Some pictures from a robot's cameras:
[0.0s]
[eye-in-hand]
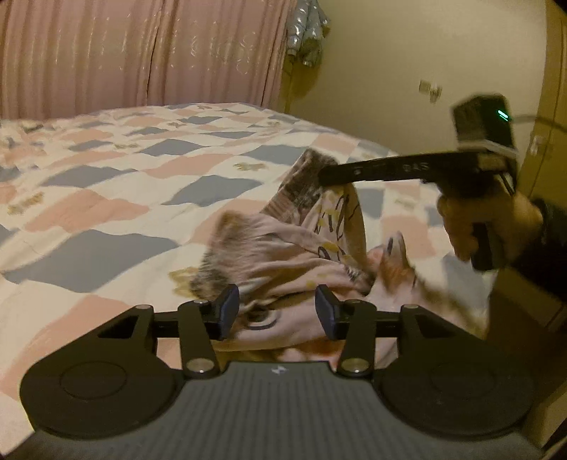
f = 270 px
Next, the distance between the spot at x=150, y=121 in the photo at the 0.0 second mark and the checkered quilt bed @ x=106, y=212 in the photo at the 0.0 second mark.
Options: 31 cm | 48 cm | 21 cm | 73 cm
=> 73 cm
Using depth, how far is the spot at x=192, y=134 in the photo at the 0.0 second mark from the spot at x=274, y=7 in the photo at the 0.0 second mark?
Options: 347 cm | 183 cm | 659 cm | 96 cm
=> 183 cm
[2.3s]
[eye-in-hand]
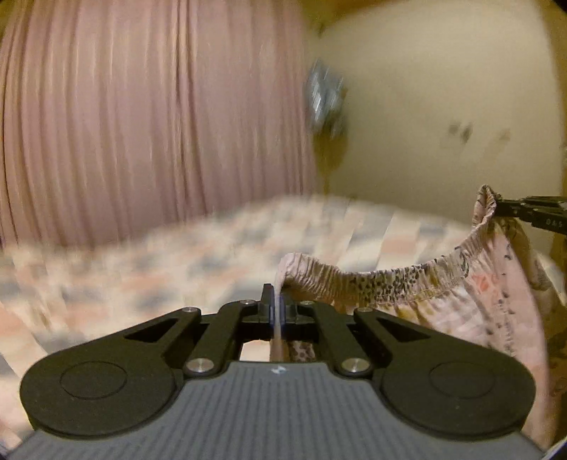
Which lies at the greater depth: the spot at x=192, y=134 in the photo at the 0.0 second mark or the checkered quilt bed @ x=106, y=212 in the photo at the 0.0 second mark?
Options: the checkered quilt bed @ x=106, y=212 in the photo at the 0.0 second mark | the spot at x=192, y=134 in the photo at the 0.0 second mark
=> the spot at x=192, y=134 in the photo at the 0.0 second mark
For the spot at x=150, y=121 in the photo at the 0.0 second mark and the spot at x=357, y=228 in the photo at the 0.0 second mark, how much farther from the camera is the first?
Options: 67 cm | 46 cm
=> 67 cm
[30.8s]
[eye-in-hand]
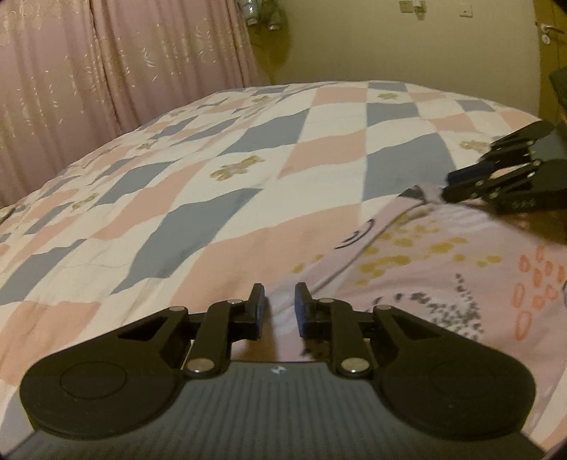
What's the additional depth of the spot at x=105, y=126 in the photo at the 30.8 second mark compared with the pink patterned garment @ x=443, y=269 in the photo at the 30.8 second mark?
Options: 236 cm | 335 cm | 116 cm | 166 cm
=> 116 cm
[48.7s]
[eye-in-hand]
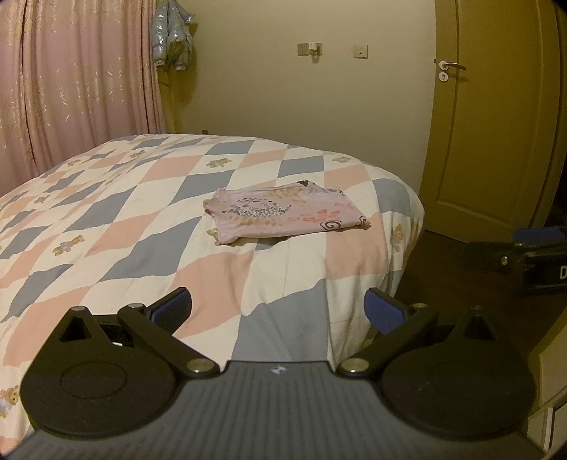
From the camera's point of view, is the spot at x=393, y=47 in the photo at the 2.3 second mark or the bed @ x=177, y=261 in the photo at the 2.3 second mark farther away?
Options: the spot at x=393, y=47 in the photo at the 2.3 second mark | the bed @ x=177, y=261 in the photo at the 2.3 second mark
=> the spot at x=393, y=47 in the photo at the 2.3 second mark
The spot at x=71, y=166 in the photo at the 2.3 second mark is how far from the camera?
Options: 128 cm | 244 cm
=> 128 cm
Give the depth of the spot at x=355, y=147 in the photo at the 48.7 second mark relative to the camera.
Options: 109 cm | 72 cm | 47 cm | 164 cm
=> 164 cm
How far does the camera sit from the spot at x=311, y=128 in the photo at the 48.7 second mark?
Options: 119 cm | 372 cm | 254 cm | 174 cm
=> 174 cm
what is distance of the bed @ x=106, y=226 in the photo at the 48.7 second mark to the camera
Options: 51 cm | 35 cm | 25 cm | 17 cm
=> 51 cm
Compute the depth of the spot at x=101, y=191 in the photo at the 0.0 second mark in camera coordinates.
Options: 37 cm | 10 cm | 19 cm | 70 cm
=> 37 cm
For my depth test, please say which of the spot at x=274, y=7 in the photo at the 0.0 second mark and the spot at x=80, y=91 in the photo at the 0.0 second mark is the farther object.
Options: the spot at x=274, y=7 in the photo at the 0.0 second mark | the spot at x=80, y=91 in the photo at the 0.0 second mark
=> the spot at x=274, y=7 in the photo at the 0.0 second mark
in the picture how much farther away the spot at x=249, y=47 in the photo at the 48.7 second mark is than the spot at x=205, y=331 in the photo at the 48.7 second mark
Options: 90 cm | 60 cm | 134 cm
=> 134 cm
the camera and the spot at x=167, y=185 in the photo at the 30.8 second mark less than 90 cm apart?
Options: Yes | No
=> Yes
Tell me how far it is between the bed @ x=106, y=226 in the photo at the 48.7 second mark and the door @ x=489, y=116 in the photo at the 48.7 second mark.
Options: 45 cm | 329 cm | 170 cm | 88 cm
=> 170 cm
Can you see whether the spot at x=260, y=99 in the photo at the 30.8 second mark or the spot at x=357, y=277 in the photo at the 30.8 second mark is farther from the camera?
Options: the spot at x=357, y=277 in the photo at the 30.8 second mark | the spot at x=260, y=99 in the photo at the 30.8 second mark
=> the spot at x=260, y=99 in the photo at the 30.8 second mark
